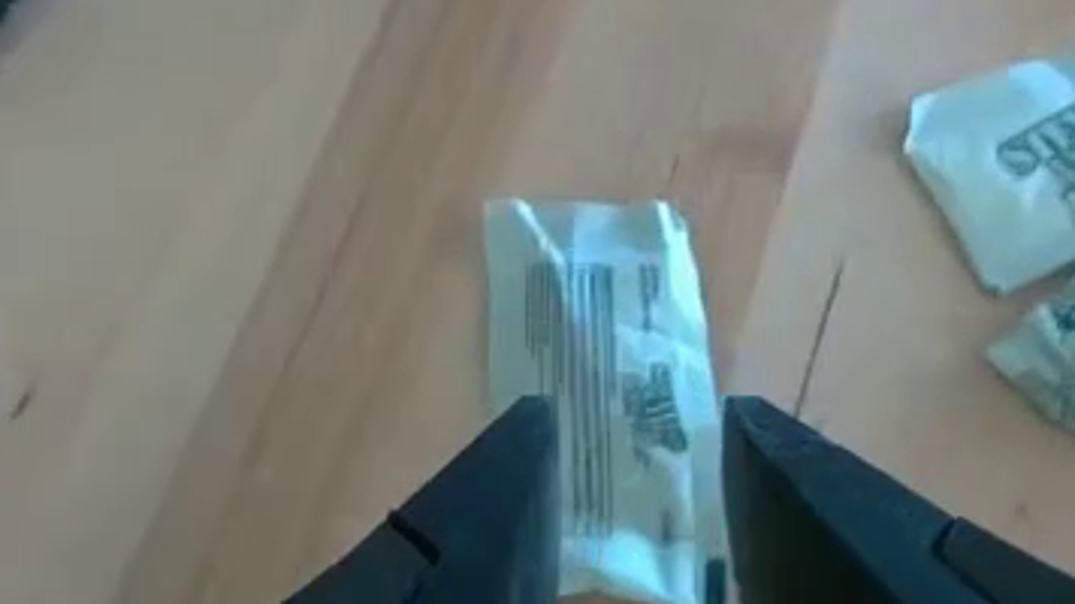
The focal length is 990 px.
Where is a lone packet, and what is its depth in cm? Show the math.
Position in the image: (599, 397)
Endpoints: (591, 200), (616, 595)
Span in pixels = sqrt((616 - 591)^2 + (595 - 200)^2) = 396 px
Actual span: about 5.9 cm
Distance = focal length * actual span / span in pixels = 990 * 5.9 / 396 = 14.8 cm
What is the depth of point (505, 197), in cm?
15.7
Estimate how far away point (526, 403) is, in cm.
10.4
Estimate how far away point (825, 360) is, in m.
0.146
